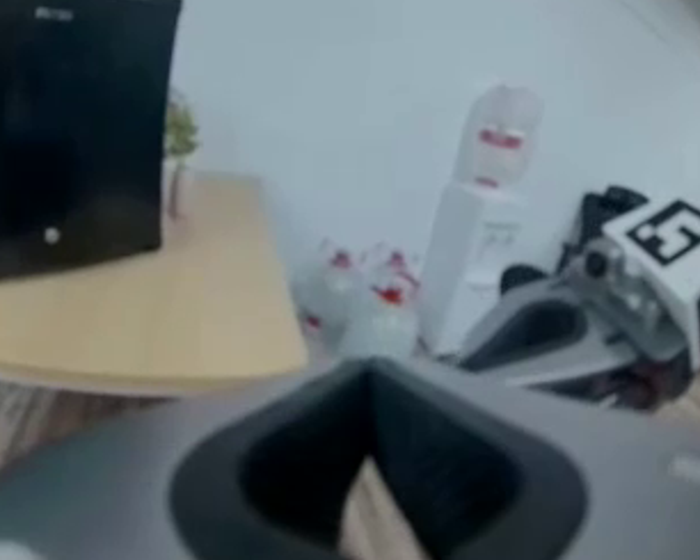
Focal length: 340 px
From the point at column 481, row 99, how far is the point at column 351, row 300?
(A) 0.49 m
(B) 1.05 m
B
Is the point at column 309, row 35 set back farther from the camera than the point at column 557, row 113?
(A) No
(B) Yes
A
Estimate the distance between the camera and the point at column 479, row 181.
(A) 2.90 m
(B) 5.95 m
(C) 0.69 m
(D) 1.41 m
D
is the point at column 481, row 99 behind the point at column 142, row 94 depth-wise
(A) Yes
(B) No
A
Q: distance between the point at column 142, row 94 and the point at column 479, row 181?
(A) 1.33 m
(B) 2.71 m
A
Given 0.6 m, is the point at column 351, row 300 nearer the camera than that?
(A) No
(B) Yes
A
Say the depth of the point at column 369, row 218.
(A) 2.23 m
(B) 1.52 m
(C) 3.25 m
B
